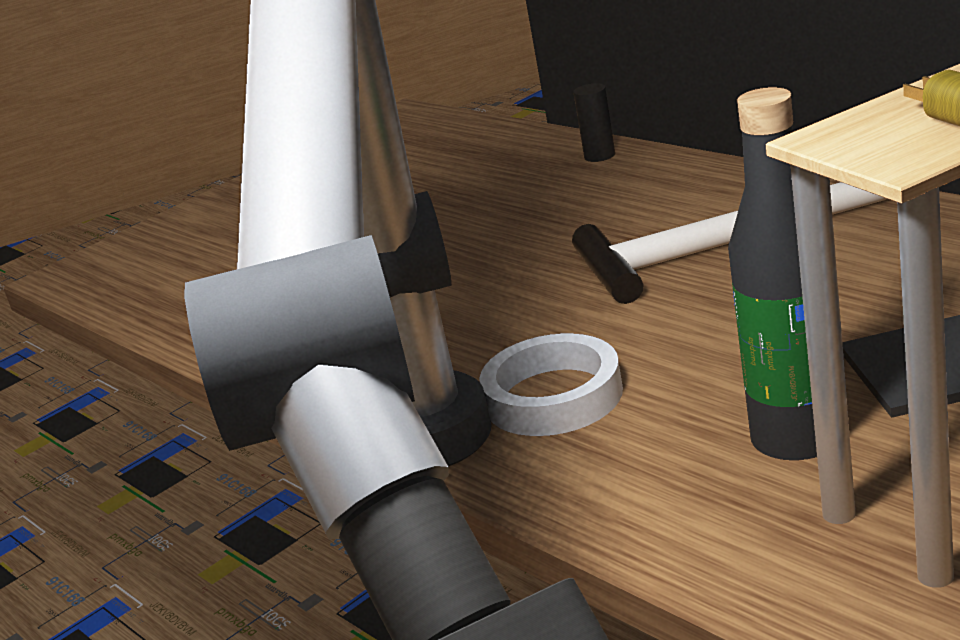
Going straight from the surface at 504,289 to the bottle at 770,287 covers 15 inches.
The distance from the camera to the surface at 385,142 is 32 inches.
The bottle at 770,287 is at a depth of 32 inches.
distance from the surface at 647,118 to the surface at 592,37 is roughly 5 inches
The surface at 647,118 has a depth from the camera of 68 inches.
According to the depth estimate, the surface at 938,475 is 28 inches from the camera.
